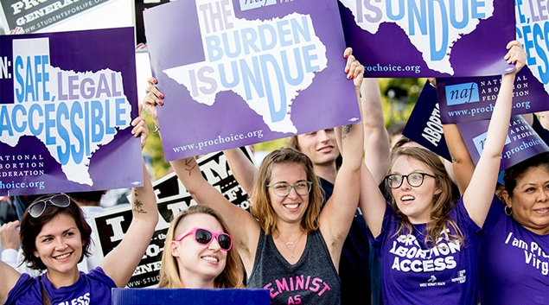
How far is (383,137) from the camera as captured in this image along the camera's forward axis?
4.79m

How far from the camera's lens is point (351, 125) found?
3883 millimetres

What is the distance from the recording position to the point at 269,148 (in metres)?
14.4

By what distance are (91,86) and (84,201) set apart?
131 centimetres

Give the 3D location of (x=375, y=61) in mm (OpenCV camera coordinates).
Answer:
(543, -487, 3955)

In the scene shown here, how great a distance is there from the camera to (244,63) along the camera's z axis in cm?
387

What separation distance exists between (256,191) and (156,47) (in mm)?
942

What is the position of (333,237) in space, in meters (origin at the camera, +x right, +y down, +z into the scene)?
(0.31, 0.45, 3.92)

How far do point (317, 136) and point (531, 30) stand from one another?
1.46 m

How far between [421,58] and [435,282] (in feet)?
3.88

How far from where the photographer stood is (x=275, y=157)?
404 centimetres

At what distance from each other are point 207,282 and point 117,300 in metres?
0.74

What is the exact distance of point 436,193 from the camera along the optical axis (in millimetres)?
3949

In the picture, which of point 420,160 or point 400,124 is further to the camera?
point 400,124

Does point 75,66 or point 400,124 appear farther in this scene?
point 400,124

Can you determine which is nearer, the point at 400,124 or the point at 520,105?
the point at 520,105

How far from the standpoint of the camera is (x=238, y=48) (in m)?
3.88

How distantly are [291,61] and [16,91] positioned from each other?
4.78ft

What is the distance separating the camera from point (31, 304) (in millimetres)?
3516

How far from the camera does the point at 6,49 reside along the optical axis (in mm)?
3885

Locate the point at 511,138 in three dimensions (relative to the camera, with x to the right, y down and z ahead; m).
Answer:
(1.31, -0.08, 4.09)
